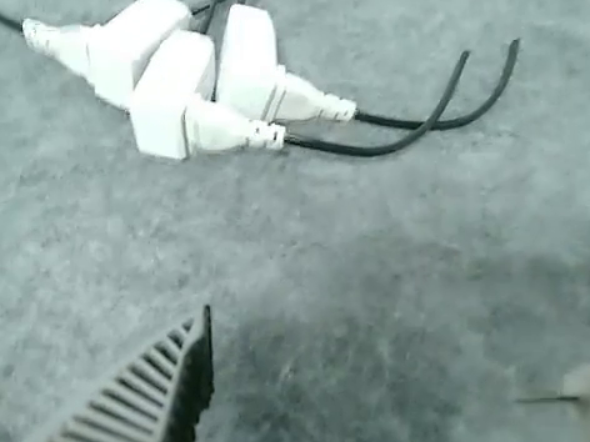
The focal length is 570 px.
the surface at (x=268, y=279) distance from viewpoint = 17.0 cm
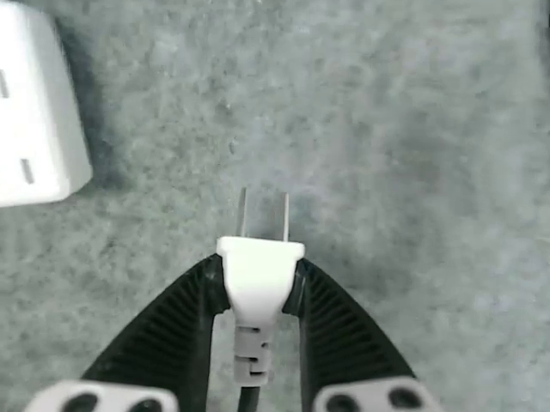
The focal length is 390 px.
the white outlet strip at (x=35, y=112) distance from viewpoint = 10.4 cm
